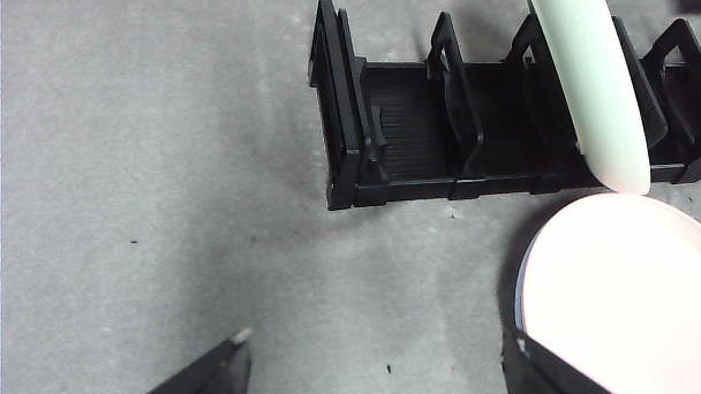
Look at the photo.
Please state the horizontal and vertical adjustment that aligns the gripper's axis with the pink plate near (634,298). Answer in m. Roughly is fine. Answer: You'd move 0.19 m right and 0.12 m down.
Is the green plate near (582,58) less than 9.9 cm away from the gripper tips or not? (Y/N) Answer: N.
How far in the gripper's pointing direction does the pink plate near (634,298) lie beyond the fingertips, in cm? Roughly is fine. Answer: 24 cm forward.
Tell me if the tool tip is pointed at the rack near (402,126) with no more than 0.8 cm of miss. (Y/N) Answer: N.
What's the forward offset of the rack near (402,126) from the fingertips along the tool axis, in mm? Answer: Roughly 301 mm.
